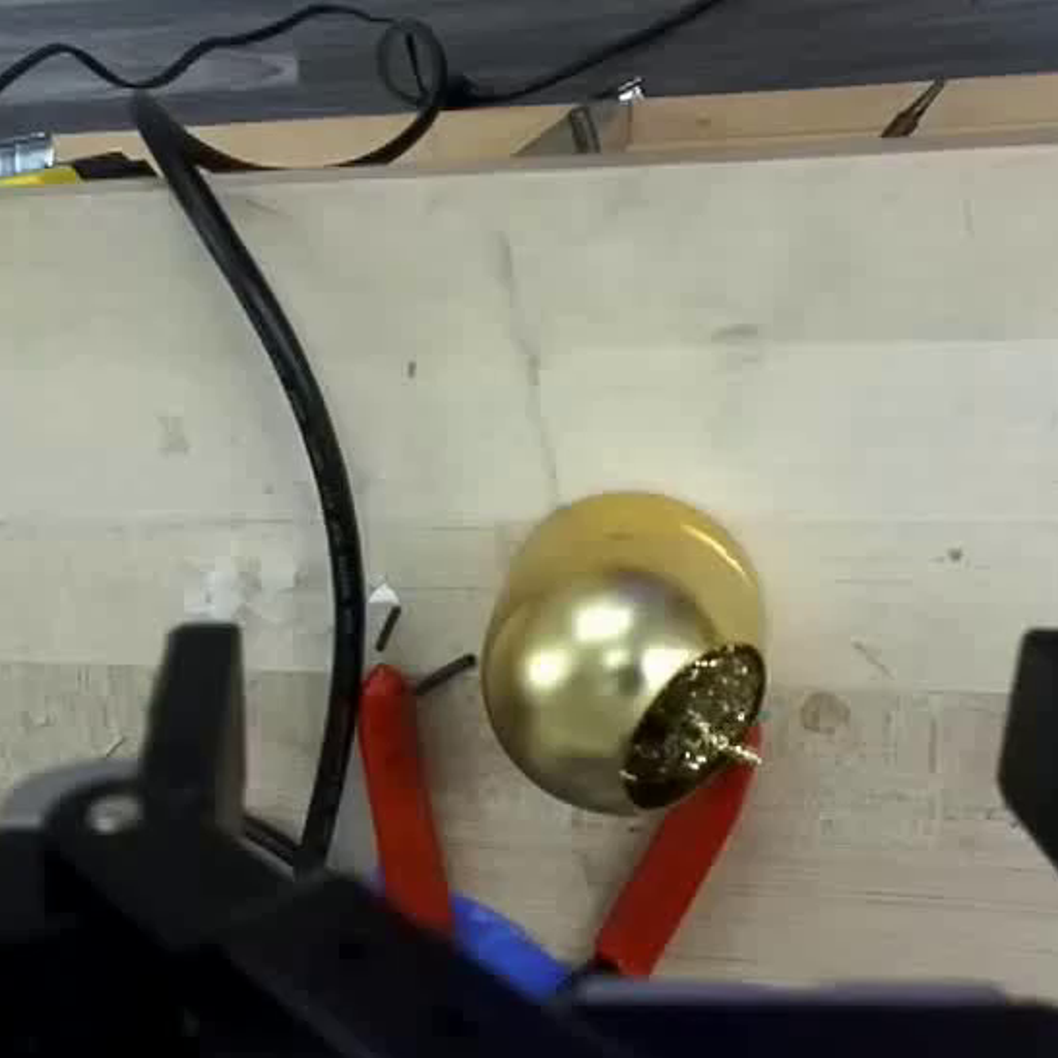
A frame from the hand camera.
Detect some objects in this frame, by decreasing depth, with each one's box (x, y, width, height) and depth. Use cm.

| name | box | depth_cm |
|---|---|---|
| red handled pliers | [358, 657, 398, 320] | 39.2 |
| black cable | [132, 93, 234, 777] | 35.9 |
| gold metallic cup | [481, 492, 284, 322] | 31.3 |

